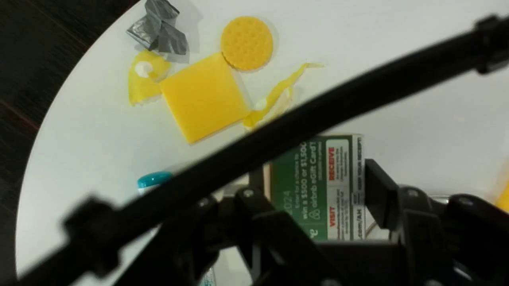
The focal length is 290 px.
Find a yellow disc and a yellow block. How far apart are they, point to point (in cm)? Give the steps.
Yellow disc: at (246, 38), depth ≈ 26.4 cm
Yellow block: at (202, 93), depth ≈ 26.7 cm
Gap in the image plane ≈ 6.5 cm
Depth gap = 26.7 − 26.4 = 0.3 cm
Distance = √(gap in the image plane² + depth gap²) = √(6.5² + 0.3²) = 6.5 cm
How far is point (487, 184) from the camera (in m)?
0.277
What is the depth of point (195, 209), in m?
0.111
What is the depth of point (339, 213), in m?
0.154
